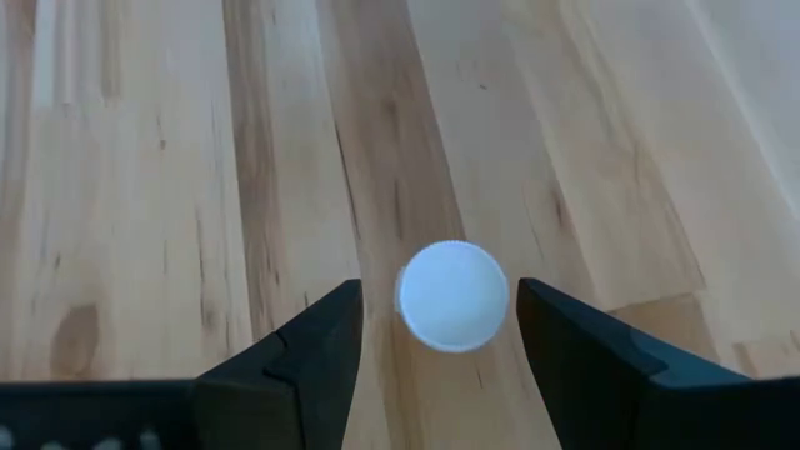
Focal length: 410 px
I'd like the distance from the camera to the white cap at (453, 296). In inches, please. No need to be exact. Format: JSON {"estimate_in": 4}
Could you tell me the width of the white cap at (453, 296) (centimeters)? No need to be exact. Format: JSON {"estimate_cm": 3}
